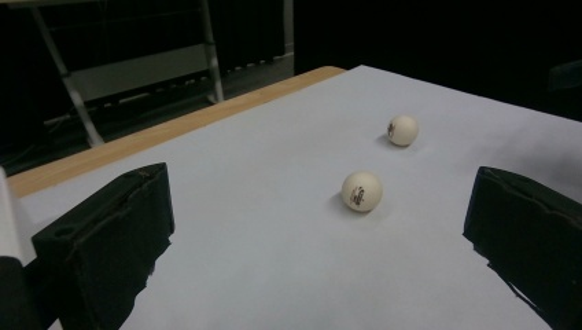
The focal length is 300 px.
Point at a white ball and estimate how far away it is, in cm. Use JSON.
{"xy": [402, 127], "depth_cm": 37.8}
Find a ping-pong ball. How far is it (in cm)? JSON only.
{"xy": [363, 184], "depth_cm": 28.1}
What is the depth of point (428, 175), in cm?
34.8
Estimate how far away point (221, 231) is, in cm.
28.3
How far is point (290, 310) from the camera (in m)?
0.221
